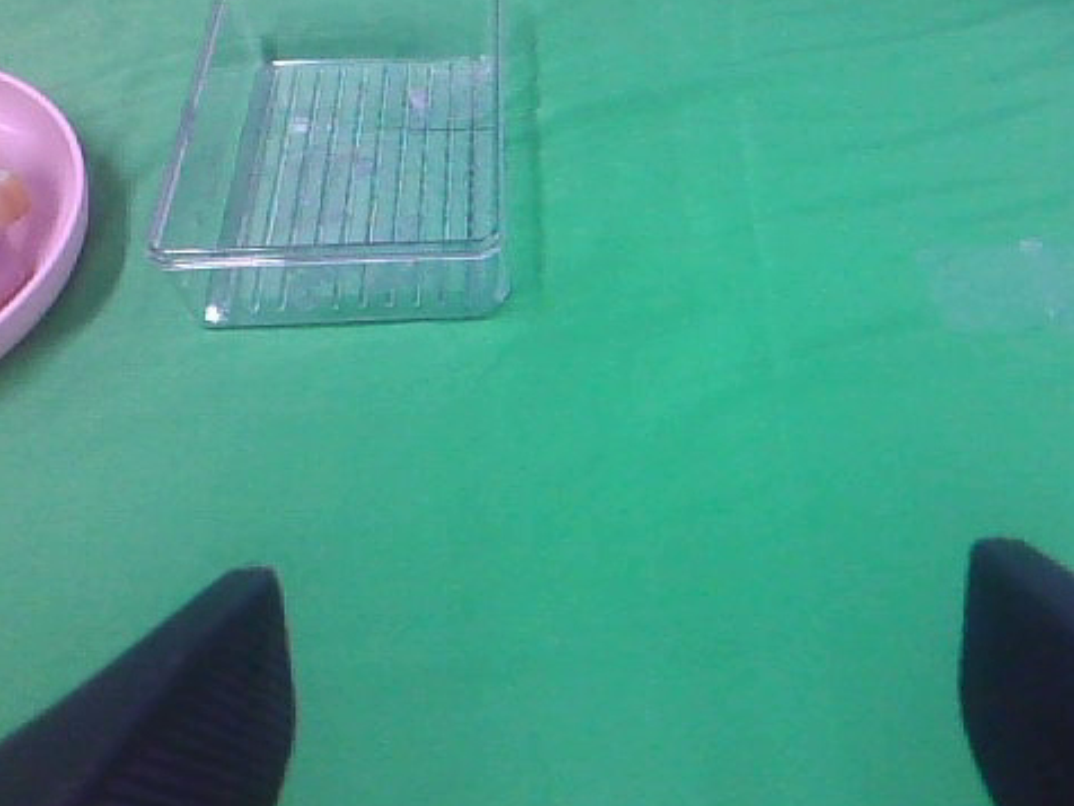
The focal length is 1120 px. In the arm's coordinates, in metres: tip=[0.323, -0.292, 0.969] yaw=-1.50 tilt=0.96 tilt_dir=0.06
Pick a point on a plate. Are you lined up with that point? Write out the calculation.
Plate: pixel (43, 265)
Going straight down, the gripper lands: below the image
Offset right in the image ≈ -0.208 m
Offset up in the image ≈ 0.230 m
Image right, in the arm's axes = (cos(yaw), sin(yaw)) = (cos(-1.50), sin(-1.50)) = (0.071, -0.997)
Image up, in the arm's axes = (-sin(yaw), cos(yaw)) = (0.997, 0.071)
Move = offset right · image right + offset up · image up = -0.208 · (0.071, -0.997) + 0.230 · (0.997, 0.071) = (0.215, 0.224) m
Target = tip + move = (0.323, -0.292) + (0.215, 0.224) = (0.538, -0.068) m
Distance to move = √(0.215² + 0.224²) = 0.310 m
Lined up (within 0.02 m)? 0.310 ≥ 0.02, so no
